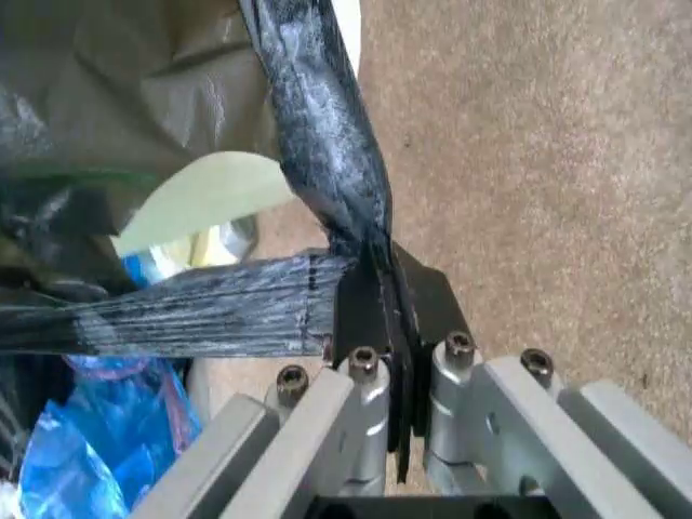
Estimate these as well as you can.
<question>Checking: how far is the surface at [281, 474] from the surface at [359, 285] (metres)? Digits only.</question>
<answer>0.063</answer>
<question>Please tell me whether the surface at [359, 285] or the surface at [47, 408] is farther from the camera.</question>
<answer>surface at [47, 408]</answer>
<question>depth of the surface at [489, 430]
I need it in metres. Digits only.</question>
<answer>0.078</answer>
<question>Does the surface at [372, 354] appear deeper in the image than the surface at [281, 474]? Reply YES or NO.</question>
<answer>YES</answer>
